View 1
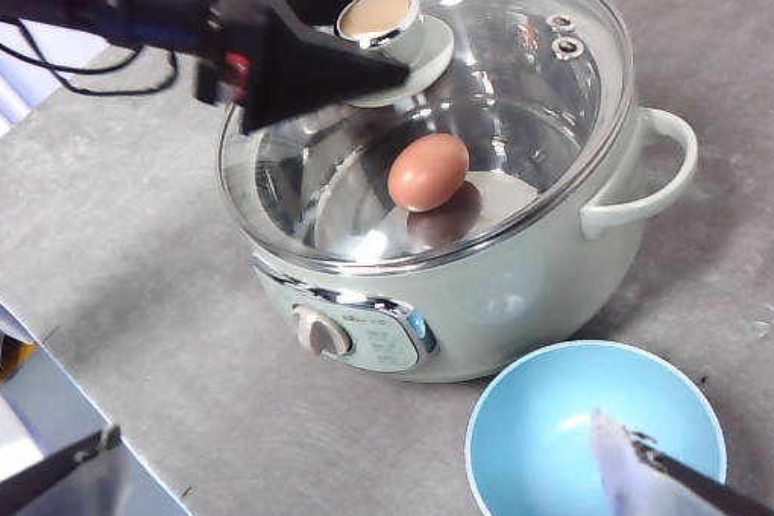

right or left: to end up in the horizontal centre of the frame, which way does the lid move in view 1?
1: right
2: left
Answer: 2
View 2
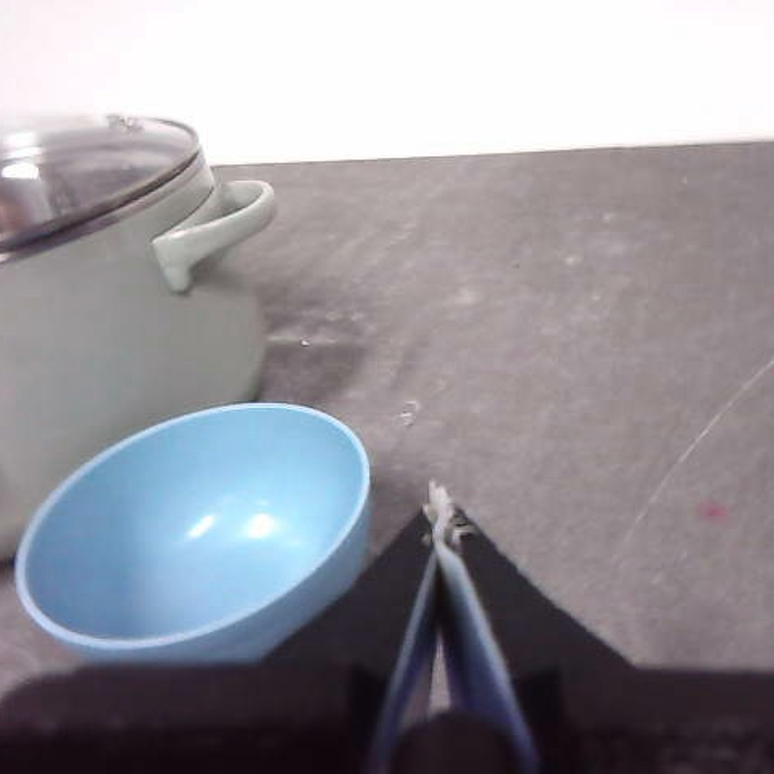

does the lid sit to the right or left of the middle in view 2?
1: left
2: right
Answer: 1
